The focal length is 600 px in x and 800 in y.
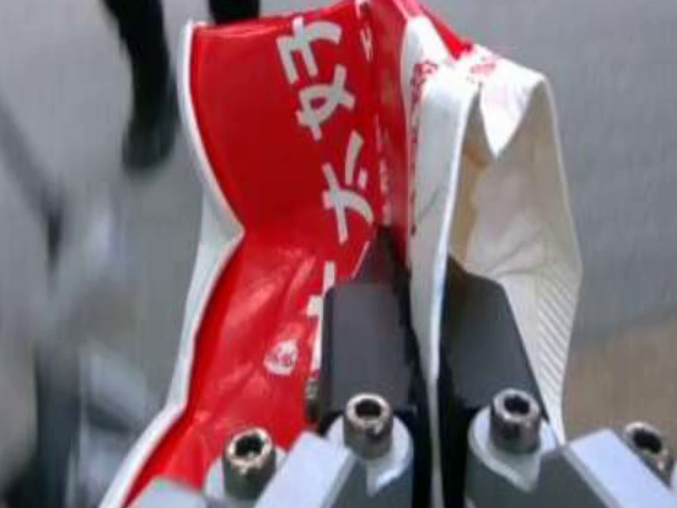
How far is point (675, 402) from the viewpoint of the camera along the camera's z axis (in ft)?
2.154

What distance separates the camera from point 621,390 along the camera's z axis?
67.4cm

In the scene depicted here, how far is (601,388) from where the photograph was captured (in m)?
0.679

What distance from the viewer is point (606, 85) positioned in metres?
1.177

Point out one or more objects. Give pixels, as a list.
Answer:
- sheet (349, 196)

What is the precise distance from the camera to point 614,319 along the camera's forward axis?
75.1cm
